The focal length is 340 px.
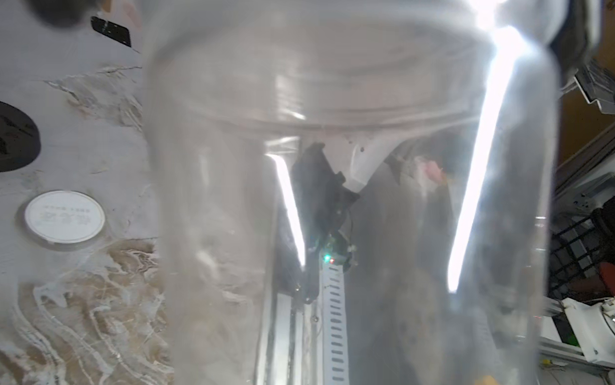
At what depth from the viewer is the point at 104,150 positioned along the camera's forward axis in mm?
492

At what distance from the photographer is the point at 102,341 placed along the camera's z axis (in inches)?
13.77

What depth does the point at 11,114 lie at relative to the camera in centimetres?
45.6

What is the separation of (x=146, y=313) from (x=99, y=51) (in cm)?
40.8

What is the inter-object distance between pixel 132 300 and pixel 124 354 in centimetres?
5.5

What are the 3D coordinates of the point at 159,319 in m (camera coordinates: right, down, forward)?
(-0.157, 0.132, 0.383)

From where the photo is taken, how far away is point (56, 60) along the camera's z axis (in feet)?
1.816

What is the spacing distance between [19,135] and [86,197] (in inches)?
3.65

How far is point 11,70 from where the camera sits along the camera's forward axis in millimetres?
511

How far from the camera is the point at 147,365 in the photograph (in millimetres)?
350

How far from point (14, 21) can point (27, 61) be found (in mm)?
75

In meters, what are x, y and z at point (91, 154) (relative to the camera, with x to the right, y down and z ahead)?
(-0.262, -0.039, 0.480)

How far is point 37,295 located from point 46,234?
2.37 inches

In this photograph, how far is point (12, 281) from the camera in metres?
0.356

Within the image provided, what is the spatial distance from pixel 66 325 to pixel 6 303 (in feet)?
0.163

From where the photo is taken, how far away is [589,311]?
69.7cm

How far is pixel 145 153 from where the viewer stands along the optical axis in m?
0.517

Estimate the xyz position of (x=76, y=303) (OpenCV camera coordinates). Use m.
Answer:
(-0.224, 0.106, 0.364)
